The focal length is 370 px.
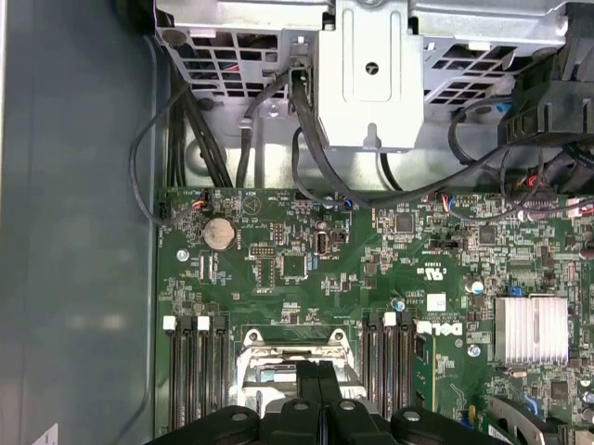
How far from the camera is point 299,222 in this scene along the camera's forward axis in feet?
0.798

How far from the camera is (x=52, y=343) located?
0.130m

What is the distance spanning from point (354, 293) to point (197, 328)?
0.103m

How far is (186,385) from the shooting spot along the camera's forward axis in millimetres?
233

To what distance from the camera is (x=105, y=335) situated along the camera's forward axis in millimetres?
172

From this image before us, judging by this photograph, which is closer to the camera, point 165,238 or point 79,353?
point 79,353

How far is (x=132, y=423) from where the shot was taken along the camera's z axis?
20.4 cm

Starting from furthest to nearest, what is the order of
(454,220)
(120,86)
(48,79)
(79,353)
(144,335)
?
(454,220)
(144,335)
(120,86)
(79,353)
(48,79)

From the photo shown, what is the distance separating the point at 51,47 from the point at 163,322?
163 mm

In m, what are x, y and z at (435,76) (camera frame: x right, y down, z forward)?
(0.082, -0.087, 0.212)

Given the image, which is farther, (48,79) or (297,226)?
(297,226)

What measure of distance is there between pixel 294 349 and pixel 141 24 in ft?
0.681

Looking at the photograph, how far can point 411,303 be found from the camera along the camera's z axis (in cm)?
24.6

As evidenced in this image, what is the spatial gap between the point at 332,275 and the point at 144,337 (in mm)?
124

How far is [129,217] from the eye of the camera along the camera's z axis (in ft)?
0.655

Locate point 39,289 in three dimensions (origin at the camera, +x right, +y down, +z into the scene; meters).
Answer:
(-0.086, 0.021, 0.123)

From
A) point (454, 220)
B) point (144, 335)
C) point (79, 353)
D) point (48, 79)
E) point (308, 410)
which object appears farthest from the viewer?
point (454, 220)

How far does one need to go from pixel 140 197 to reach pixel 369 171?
0.496 feet

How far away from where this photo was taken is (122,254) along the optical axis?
19.1cm

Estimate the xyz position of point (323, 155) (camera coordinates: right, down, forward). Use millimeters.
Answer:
(14, -34, 178)

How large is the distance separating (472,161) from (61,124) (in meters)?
0.224

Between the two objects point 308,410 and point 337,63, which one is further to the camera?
point 337,63

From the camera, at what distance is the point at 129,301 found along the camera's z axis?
0.201 m
